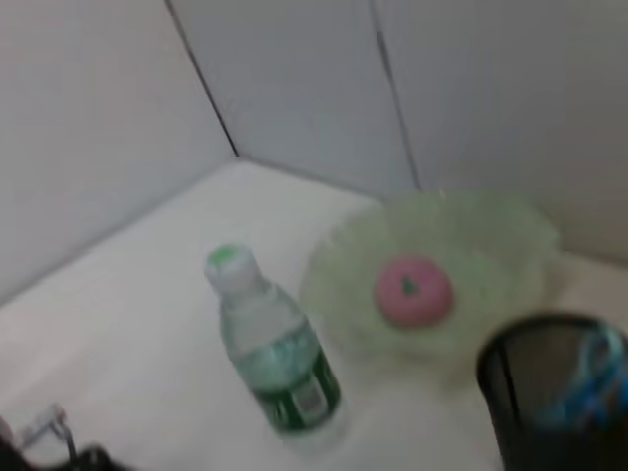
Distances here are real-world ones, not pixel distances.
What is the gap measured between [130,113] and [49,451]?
1.528 feet

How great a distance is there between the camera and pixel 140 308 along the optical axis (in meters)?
0.692

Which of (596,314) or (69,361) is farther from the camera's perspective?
(69,361)

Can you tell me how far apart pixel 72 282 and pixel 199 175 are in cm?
24.8

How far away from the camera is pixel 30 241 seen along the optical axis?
31.81 inches

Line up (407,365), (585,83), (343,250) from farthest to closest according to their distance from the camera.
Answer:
(343,250) > (407,365) > (585,83)

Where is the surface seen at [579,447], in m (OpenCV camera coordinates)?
(0.132, 0.108, 0.306)

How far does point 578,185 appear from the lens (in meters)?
0.478

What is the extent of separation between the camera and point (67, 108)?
78.0cm

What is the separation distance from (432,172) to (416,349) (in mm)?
199

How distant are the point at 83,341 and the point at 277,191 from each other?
31.4cm

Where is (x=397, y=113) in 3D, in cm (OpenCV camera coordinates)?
(7.6, -12.2, 58.7)

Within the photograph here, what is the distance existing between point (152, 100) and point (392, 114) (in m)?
0.404

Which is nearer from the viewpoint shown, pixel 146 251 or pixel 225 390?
pixel 225 390

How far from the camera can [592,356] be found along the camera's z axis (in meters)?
0.338

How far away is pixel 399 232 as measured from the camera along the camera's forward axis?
58.7 centimetres

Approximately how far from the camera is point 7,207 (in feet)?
2.545

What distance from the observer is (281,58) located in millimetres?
687

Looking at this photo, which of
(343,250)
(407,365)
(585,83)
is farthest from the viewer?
(343,250)

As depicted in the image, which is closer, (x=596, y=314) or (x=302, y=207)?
(x=596, y=314)

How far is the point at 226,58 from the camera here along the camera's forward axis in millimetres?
785

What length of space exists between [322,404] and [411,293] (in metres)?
0.130

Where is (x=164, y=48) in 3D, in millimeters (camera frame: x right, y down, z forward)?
(-216, -262, 830)
